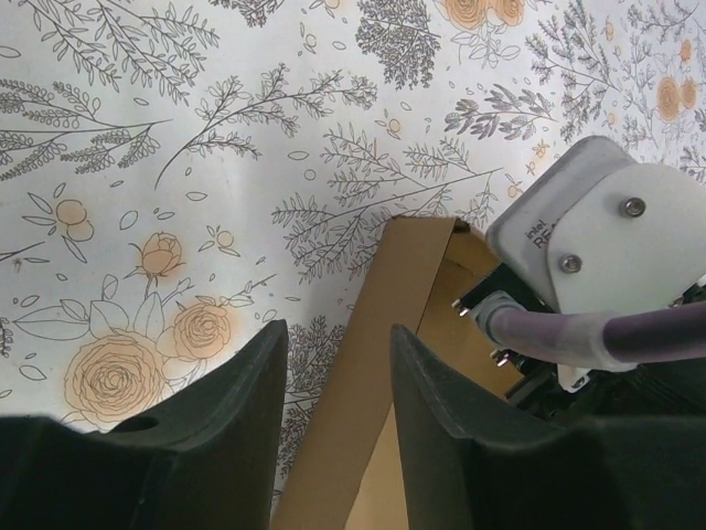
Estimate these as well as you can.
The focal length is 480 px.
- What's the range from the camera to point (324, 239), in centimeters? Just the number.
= 25.1
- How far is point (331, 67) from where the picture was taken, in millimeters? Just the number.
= 247
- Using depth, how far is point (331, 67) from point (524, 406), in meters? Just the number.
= 0.186
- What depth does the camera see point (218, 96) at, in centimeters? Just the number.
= 21.6
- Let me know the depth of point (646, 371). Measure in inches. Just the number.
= 6.5
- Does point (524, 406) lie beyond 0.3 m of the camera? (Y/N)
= N.
